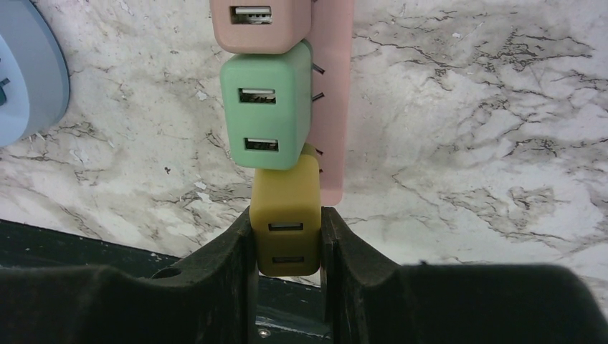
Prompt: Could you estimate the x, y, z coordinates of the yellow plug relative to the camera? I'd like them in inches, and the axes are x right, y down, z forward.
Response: (-0.3, 0.3, 4.4)

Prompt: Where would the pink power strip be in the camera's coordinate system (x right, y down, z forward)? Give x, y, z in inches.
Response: (0.4, -2.3, 5.2)

